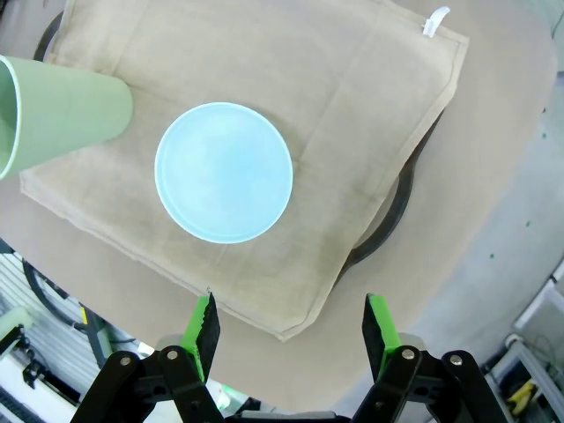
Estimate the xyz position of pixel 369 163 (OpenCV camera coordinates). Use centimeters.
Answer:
(7.5, -4.9, 27.8)

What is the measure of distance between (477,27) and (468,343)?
157.5cm

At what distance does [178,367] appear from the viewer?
88 mm

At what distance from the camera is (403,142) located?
0.264 meters

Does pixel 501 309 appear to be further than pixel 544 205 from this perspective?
Yes

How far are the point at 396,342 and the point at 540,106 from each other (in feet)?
1.047

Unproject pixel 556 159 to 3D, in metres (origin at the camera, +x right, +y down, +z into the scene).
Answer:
(1.188, -0.256, 1.026)

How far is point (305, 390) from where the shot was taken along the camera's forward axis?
0.385m

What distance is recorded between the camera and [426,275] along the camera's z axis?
0.320 m

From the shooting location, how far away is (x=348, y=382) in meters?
0.376

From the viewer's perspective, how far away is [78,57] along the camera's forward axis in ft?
0.849

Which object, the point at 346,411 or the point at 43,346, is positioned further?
the point at 346,411

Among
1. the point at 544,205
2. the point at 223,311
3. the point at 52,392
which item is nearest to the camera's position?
the point at 223,311

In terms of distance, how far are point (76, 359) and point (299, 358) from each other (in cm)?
62.0

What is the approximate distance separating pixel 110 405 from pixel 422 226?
0.303 metres

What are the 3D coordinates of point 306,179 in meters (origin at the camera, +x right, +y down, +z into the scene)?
(0.018, -0.035, 0.288)

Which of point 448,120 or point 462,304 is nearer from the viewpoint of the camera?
point 448,120

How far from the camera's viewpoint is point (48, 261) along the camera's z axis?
14.12 inches

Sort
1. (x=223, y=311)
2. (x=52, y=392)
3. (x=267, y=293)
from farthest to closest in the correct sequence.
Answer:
1. (x=52, y=392)
2. (x=223, y=311)
3. (x=267, y=293)

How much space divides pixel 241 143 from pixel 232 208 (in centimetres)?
5.4

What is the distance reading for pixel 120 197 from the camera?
0.990 feet

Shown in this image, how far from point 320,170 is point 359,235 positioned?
0.236 feet

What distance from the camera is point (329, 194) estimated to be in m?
0.292
